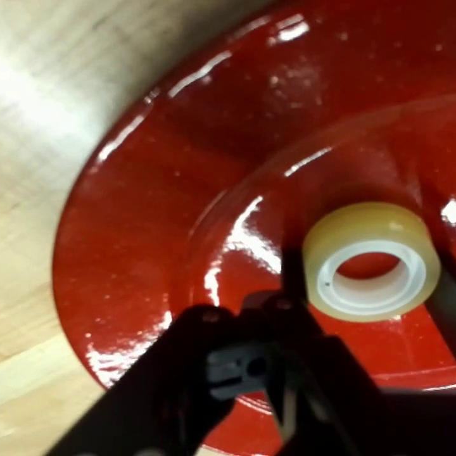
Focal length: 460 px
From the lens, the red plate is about 6 inches away.
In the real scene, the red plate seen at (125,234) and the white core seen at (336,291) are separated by 3 inches, point to point.
